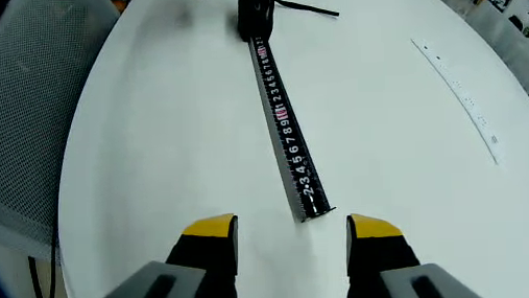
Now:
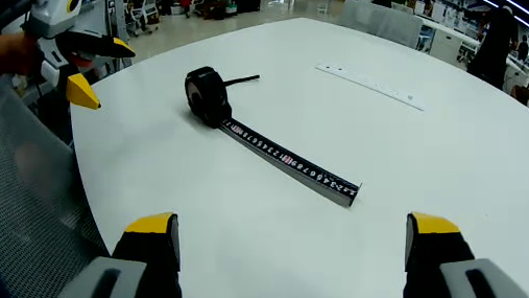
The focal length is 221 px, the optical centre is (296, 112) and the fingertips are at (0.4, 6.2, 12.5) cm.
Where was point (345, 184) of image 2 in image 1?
[318, 190]
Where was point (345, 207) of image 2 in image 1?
[298, 221]
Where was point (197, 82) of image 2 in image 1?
out of view
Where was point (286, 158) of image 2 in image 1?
[281, 111]
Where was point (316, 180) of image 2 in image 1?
[290, 162]
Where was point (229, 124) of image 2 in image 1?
[258, 43]
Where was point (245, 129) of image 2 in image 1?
[269, 55]
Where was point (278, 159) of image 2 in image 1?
[272, 107]
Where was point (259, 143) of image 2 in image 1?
[269, 78]
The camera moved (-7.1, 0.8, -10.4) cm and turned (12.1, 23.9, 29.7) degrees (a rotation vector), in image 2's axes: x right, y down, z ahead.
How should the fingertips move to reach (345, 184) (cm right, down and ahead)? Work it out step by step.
Same point in image 1: (318, 190)
Lens distortion: small
With the camera's turn undone = (318, 190) rotated by (-12.1, -23.9, -29.7) degrees = (279, 247)
Disparity in x = 279 − 345 = -66 px
Pixels from centre = 279 − 296 = -17 px
Depth = (focal length × move right − pixels from centre × move ahead) / disparity = (221 × (-7.1) − (-17) × (-10.4)) / (-66) = (-1569.1 − 176.8) / (-66) = -1745.9 / (-66) = 26.5 cm
Right of the camera ≈ 6.1 cm
Down from the camera ≈ 9.0 cm
From the fingertips = (right, down, depth) − fingertips = (6.1, 9.0, 26.5) − (0.4, 6.2, 12.5) = (5.7, 2.8, 14.0) cm
Between the fingers? no
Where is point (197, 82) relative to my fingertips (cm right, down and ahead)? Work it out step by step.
Same point in image 1: out of view, so can't triangulate
Estimated depth ≈ 31.6 cm
Right of the camera ≈ -15.3 cm
Down from the camera ≈ -4.7 cm
From the fingertips = (right, down, depth) − fingertips = (-15.3, -4.7, 31.6) − (0.4, 6.2, 12.5) = (-15.7, -10.9, 19.1) cm
Between the fingers? no
